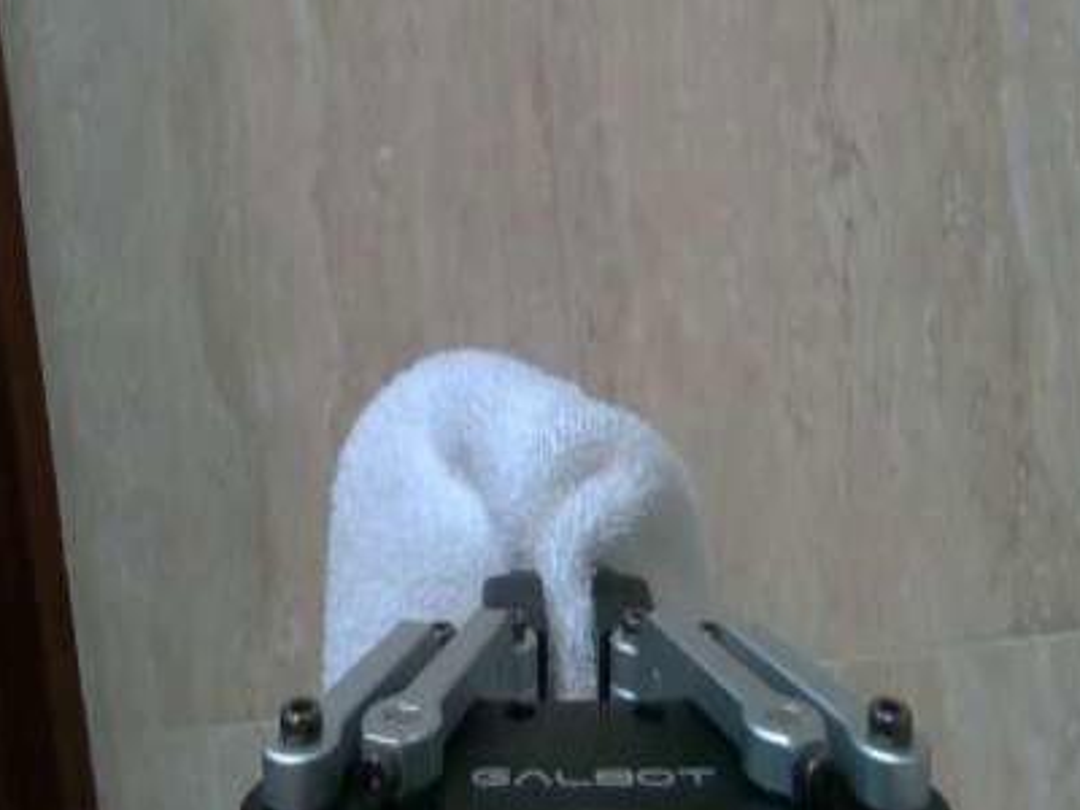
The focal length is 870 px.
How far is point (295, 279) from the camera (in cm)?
38.5
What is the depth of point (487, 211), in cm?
37.4
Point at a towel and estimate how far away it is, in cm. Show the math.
Location: (500, 500)
Edges: (330, 515), (697, 531)
Apparent span = sqrt((697 - 330)^2 + (531 - 515)^2) = 367 px
Physical span ≈ 9.6 cm
Depth = focal length * physical span / apparent span = 870 * 9.6 / 367 = 22.8 cm
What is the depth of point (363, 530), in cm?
22.7
